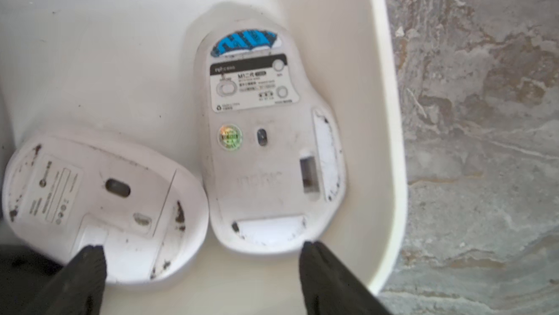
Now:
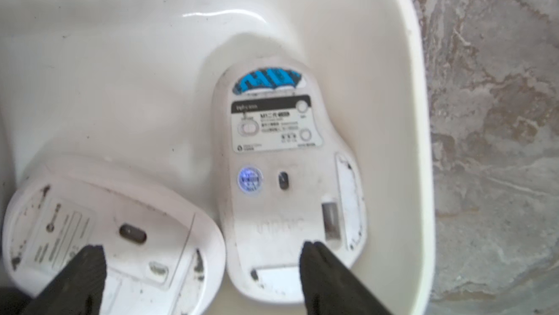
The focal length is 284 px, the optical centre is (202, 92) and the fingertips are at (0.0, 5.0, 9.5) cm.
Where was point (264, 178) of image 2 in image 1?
[243, 135]
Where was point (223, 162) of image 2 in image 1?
[204, 121]
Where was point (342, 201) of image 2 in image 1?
[320, 154]
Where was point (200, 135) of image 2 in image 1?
[183, 98]
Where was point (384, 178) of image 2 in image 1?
[358, 128]
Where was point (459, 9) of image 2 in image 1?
out of view
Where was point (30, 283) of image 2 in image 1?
[26, 232]
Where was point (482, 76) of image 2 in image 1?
[480, 37]
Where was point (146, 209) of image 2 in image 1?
[129, 164]
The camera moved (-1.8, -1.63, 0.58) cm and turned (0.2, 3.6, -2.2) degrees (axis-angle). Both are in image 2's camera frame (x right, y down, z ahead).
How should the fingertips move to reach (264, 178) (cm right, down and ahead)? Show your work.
Same point in image 1: (243, 135)
Lens distortion: small
With the camera's turn undone = (243, 135) rotated by (-0.2, -3.6, 2.2) degrees = (223, 137)
Shift in x = 223 - 264 = -41 px
Pixels from centre = 223 - 202 = 21 px
Depth = (focal length * move right - pixels from centre * move ahead) / shift = (284 * (-1.8) - 21 * 0.58) / (-41) = (-511.2 - 12.18) / (-41) = -523.38 / (-41) = 12.8 cm
Right of the camera ≈ 2.8 cm
Down from the camera ≈ 3.7 cm
Offset = (right, down, depth) - fingertips = (2.8, 3.7, 12.8) - (0.0, 5.0, 9.5) = (2.8, -1.3, 3.3) cm
Would closing now pinch that exact spot? no
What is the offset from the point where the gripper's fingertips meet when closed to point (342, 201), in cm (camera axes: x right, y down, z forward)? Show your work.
Same point in image 1: (320, 154)
Lens distortion: small
With the camera's turn undone = (320, 154) rotated by (-0.2, -3.6, 2.2) degrees = (297, 158)
Shift in x = 297 - 342 = -45 px
Pixels from centre = 297 - 202 = 95 px
Depth = (focal length * move right - pixels from centre * move ahead) / shift = (284 * (-1.8) - 95 * 0.58) / (-45) = (-511.2 - 55.1) / (-45) = -566.3 / (-45) = 12.6 cm
Right of the camera ≈ 6.2 cm
Down from the camera ≈ 4.5 cm
Offset = (right, down, depth) - fingertips = (6.2, 4.5, 12.6) - (0.0, 5.0, 9.5) = (6.2, -0.5, 3.1) cm
Would closing now pinch that exact spot? no
